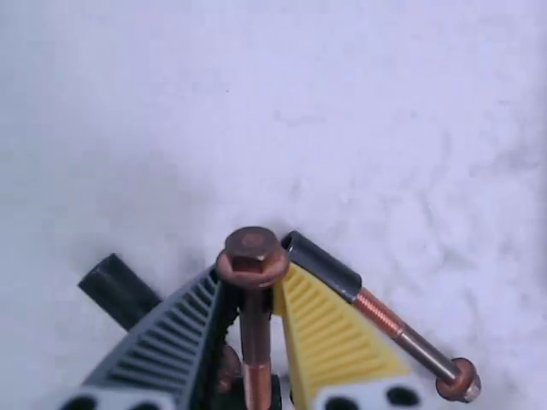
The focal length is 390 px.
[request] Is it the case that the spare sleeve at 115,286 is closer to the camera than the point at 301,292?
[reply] nope
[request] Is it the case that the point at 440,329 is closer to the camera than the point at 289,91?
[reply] nope
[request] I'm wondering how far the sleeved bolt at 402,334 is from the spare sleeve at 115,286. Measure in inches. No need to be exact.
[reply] 5 inches
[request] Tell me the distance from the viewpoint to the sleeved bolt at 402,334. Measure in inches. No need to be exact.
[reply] 7 inches
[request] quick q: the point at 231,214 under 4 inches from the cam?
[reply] nope
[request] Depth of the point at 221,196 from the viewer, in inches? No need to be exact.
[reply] 6 inches
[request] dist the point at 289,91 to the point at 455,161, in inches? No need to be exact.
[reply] 3 inches
